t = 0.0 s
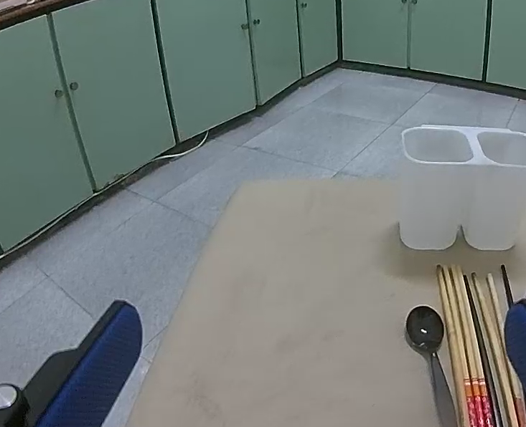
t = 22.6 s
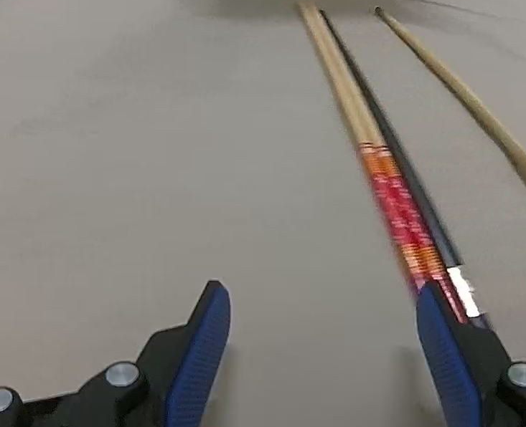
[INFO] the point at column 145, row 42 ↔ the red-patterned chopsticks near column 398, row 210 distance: 7.0 inches.
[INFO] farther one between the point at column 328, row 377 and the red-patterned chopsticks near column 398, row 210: The red-patterned chopsticks near column 398, row 210.
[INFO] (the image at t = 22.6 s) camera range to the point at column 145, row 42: 9.5 inches.
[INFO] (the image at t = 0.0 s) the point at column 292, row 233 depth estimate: 20.0 inches.
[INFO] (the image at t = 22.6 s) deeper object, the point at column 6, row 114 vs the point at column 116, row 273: The point at column 6, row 114.
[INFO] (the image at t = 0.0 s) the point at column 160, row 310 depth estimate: 44.2 inches.
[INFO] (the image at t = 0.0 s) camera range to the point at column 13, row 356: 40.0 inches.
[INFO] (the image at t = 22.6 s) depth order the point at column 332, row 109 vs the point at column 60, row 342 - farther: The point at column 332, row 109.
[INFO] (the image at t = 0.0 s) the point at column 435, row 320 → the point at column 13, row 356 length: 43.4 inches.
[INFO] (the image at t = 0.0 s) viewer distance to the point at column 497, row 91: 82.7 inches.
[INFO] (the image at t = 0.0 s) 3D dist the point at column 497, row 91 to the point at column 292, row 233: 83.8 inches.
